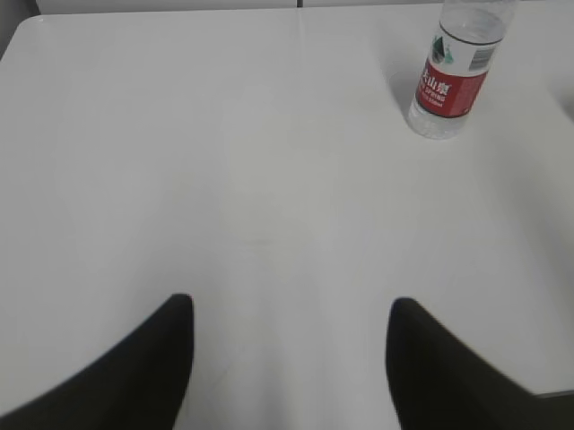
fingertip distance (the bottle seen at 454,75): 37 cm
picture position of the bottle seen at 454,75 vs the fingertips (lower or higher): higher
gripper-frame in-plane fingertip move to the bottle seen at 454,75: right by 15 cm / up by 3 cm
